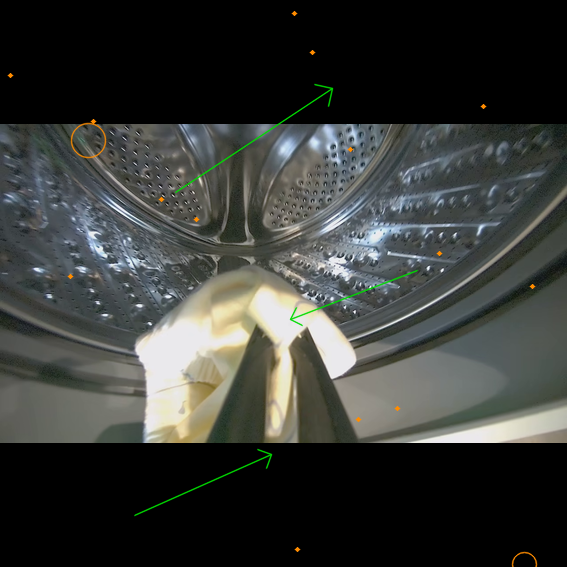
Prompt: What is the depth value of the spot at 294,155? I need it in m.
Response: 0.337 m.

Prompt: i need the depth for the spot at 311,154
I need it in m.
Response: 0.337 m.

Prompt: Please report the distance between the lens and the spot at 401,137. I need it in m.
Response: 0.304 m.

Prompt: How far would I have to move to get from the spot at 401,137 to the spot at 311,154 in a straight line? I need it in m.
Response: 0.131 m.

